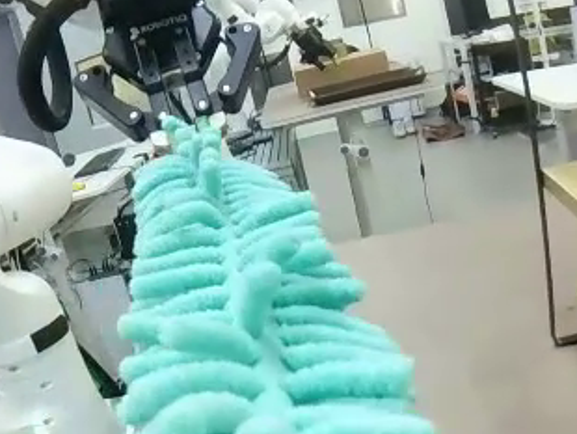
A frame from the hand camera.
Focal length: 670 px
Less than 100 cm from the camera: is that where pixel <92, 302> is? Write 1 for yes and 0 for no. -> 0
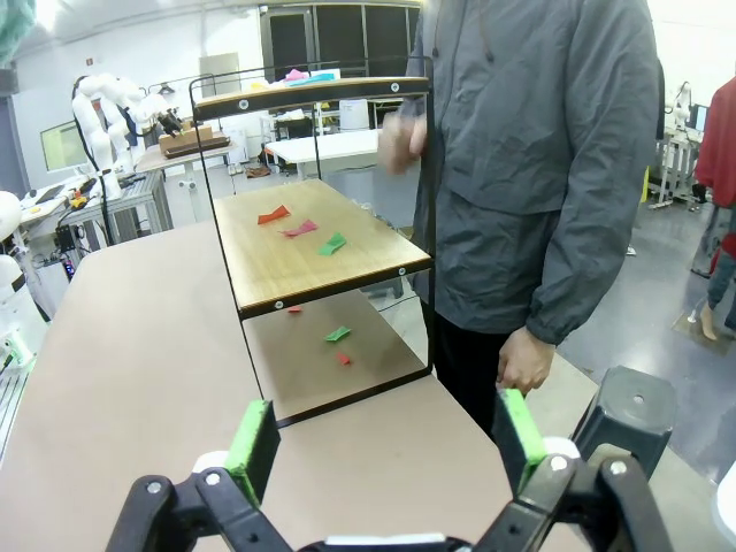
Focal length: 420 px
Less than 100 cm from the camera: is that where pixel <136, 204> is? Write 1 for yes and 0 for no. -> 0
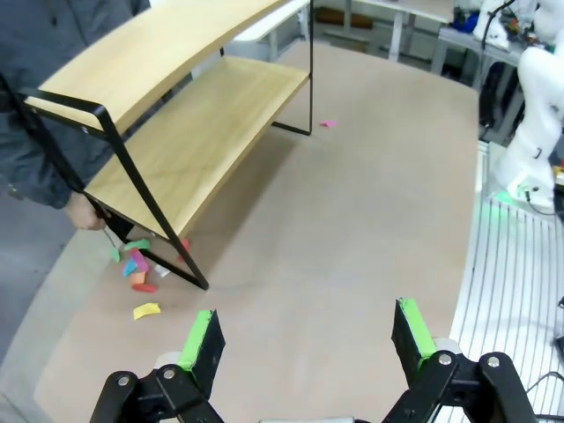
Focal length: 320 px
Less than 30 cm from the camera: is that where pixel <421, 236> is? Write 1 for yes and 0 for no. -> 0
